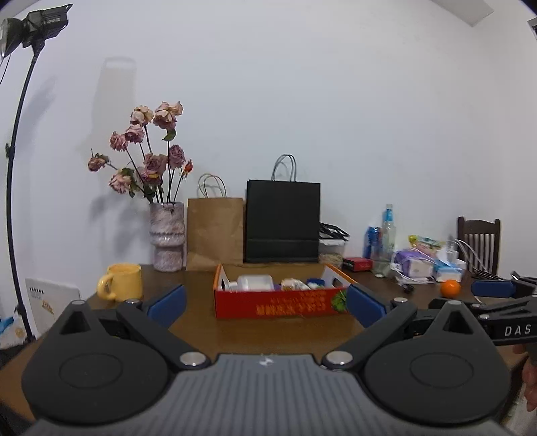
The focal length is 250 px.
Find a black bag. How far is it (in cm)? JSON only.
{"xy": [282, 211], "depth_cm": 84.2}
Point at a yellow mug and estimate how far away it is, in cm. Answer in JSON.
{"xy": [120, 283], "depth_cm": 52.2}
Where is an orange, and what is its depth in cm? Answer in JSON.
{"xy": [450, 288], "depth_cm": 56.7}
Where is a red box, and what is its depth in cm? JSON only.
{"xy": [327, 300], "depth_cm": 52.8}
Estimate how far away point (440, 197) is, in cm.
102.8
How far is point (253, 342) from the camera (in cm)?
42.0
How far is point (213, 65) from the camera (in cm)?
86.5
